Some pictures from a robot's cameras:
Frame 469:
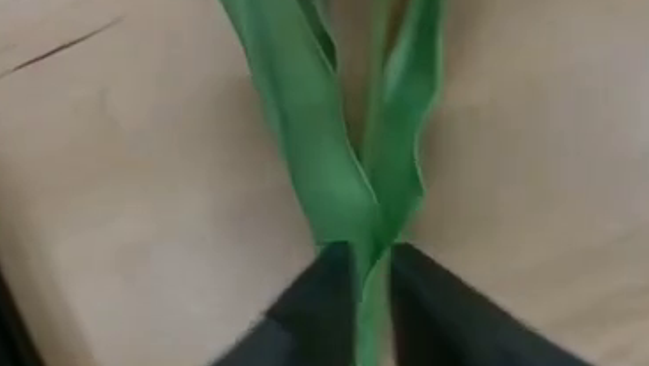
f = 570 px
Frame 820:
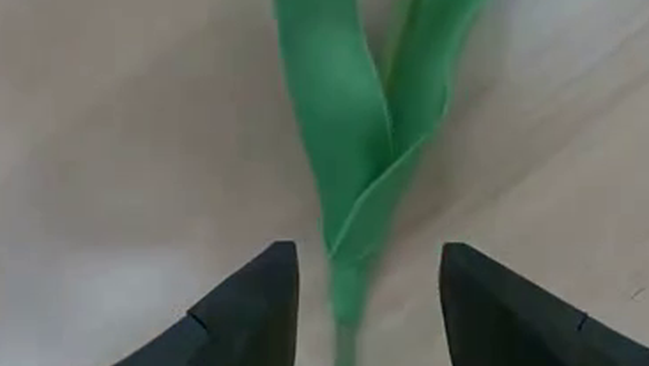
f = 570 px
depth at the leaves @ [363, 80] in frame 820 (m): 0.119
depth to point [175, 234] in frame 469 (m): 0.170
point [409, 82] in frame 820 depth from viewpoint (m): 0.123
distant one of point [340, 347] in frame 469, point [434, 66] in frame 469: point [434, 66] in frame 469
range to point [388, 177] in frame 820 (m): 0.123
